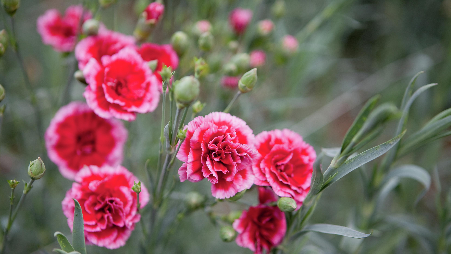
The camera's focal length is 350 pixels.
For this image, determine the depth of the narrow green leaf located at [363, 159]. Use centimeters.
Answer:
17.9 centimeters, roughly.
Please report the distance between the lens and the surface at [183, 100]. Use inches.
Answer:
Close to 6.5 inches.
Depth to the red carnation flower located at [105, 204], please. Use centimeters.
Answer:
19.8 centimeters or so.
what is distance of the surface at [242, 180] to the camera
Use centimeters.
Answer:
18.1 centimeters, roughly.
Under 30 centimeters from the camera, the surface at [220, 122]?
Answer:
Yes
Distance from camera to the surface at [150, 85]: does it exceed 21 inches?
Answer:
No
